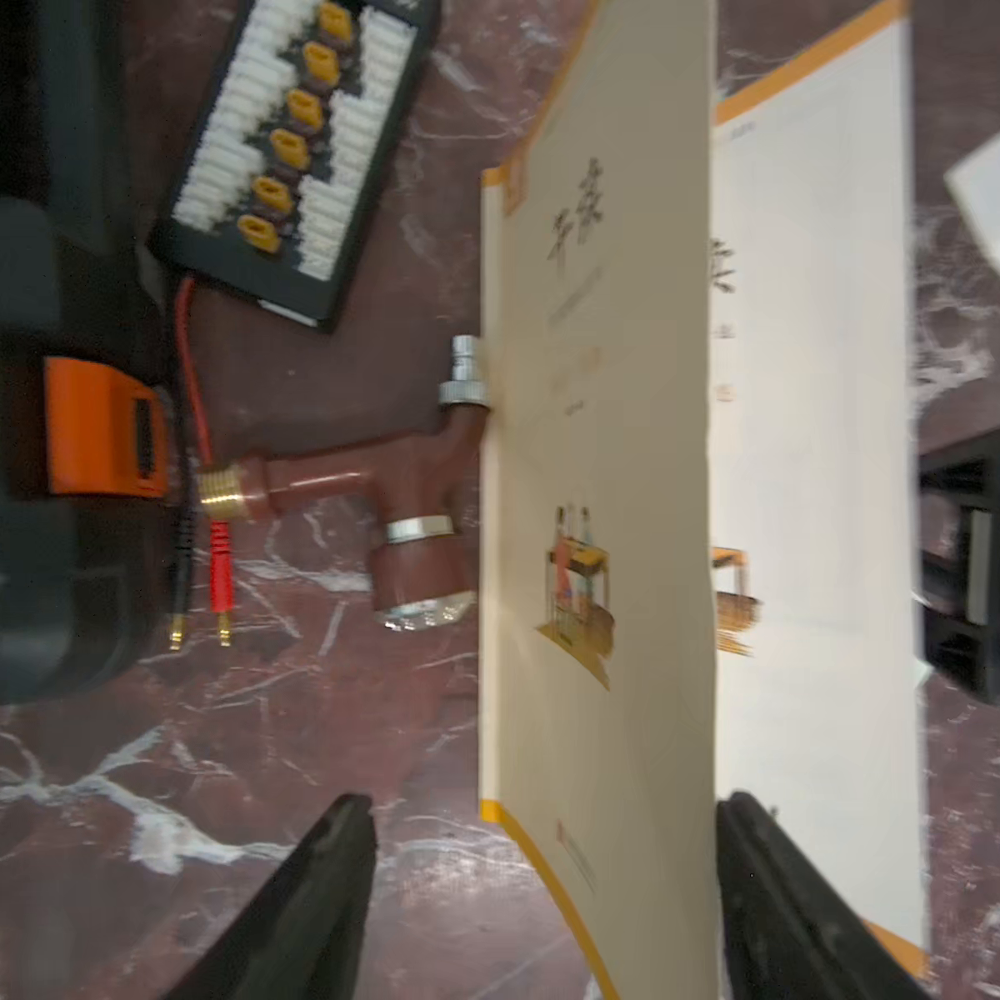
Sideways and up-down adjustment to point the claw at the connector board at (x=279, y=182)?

101 mm left / 92 mm up

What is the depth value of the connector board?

216 mm

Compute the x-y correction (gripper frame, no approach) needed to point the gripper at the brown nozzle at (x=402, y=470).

52 mm left / 1 mm up

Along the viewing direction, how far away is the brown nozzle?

210 mm

